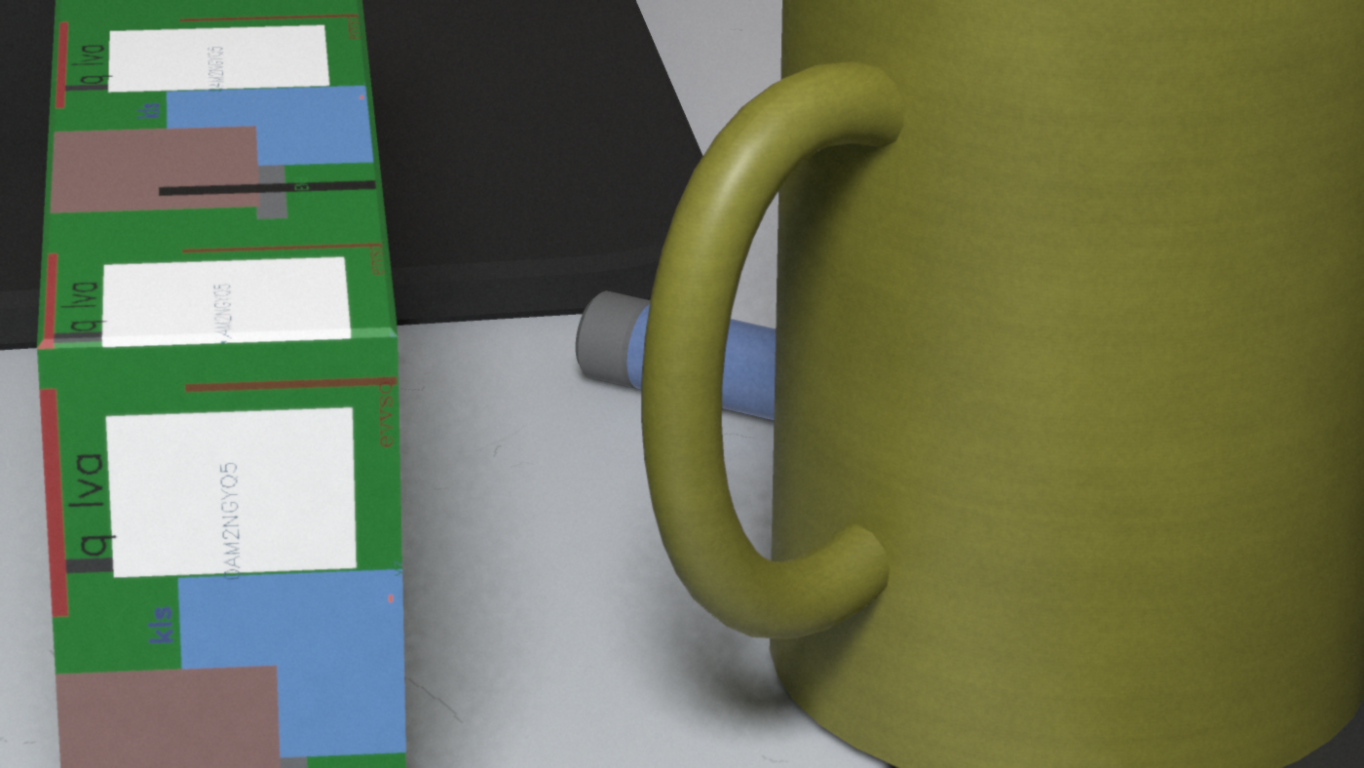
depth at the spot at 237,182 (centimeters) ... 57
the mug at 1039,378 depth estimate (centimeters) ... 58
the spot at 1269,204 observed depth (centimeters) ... 58
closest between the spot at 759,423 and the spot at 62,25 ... spot at 62,25
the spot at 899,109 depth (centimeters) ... 58
